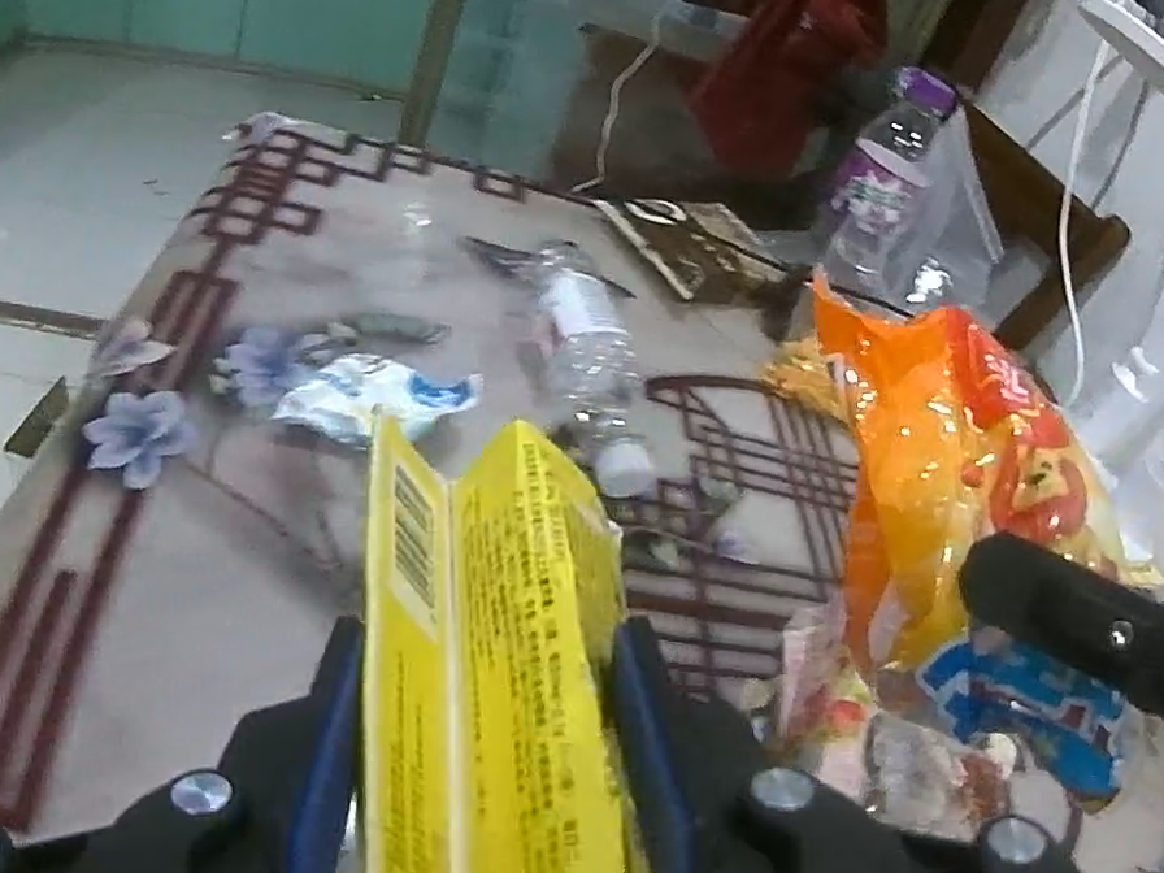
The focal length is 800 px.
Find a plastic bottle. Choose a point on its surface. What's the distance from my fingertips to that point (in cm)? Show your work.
Where the fingertips would meet: at (495, 646), depth ≈ 13.1 cm
Plastic bottle: at (591, 370), depth ≈ 46.1 cm
Ahead = object depth - fingertip depth = 46.1 - 13.1 = 33.0 cm
Right of the fingertips ≈ 5.5 cm
Down from the fingertips ≈ -7.4 cm
Straight-line distance = √(ahead² + right² + down²) = √(33.0² + 5.5² + (-7.4)²) = 34.3 cm
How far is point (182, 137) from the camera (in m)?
1.983
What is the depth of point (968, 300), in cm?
57.6
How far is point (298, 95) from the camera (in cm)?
233.3
